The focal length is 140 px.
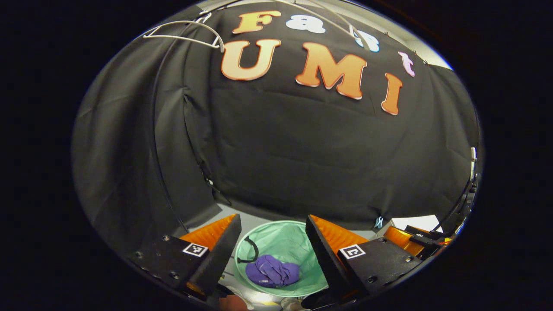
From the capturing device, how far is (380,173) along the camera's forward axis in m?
0.65

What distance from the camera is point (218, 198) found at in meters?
0.97

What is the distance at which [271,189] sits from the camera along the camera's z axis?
892 mm

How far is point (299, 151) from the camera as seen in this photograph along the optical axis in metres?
0.73

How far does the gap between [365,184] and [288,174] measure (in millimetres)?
498

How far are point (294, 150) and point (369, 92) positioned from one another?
0.56 metres

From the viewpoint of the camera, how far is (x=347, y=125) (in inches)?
24.50

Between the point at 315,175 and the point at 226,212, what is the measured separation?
0.71 metres

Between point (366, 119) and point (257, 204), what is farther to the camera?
point (257, 204)

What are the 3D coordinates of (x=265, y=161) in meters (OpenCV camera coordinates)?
(-0.060, 0.029, 0.785)

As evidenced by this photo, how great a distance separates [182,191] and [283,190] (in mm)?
656

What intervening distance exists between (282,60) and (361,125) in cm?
54.2

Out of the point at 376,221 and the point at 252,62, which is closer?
the point at 252,62

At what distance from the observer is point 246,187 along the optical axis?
911 millimetres

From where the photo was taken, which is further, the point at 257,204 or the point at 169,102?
the point at 257,204

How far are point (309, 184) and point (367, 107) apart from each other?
0.62 meters

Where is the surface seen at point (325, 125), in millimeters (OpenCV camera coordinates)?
(247, -177, 641)

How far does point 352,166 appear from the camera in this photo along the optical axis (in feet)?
2.36

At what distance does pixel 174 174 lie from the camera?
630mm

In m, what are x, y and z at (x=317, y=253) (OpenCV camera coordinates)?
(0.040, 0.105, 0.097)

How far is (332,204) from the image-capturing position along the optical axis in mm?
882
